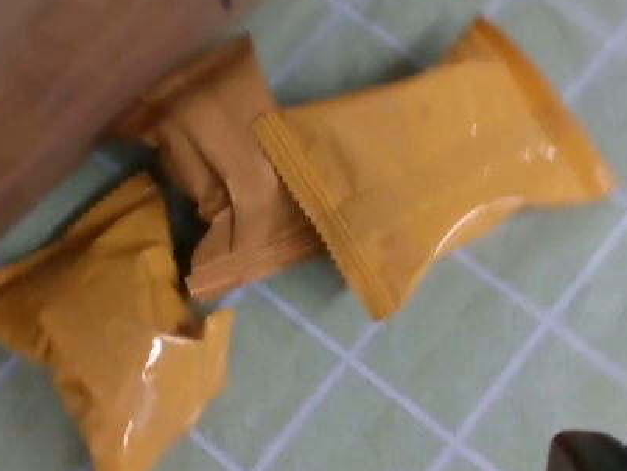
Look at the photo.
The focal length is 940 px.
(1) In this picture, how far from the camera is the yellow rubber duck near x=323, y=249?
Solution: not in view
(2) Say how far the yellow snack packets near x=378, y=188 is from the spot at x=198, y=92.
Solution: ~6.5 cm
